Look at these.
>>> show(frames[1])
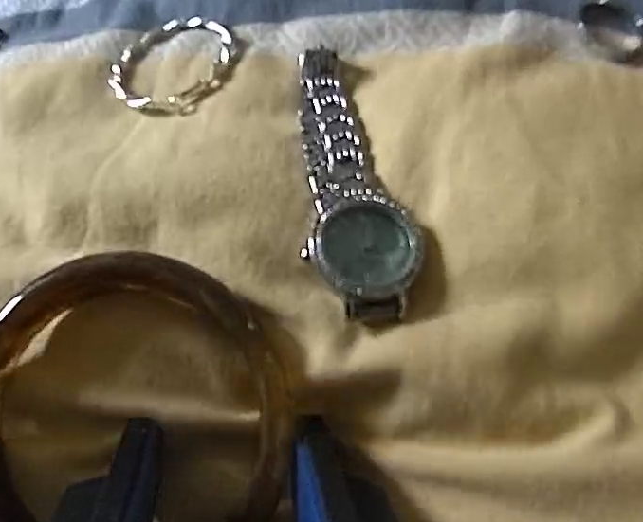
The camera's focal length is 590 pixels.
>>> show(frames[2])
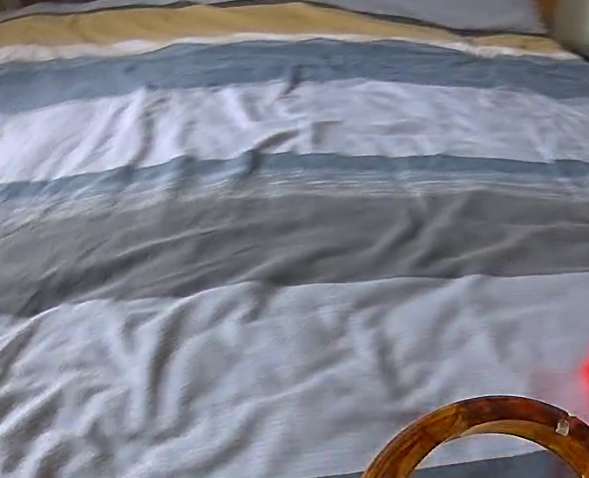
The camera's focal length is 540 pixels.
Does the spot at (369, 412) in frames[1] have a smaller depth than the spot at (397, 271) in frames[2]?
yes
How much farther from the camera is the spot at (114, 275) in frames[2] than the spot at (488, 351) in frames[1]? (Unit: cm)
35.1 centimetres
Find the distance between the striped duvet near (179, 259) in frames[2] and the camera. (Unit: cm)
about 47.0 centimetres
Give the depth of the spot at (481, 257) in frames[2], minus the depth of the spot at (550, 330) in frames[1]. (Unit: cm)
36.5 centimetres
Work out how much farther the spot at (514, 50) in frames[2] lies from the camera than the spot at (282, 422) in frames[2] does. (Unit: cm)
about 94.9 centimetres
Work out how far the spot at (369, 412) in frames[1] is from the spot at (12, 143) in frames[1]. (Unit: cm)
about 13.5 centimetres
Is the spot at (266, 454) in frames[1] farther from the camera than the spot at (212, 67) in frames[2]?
no
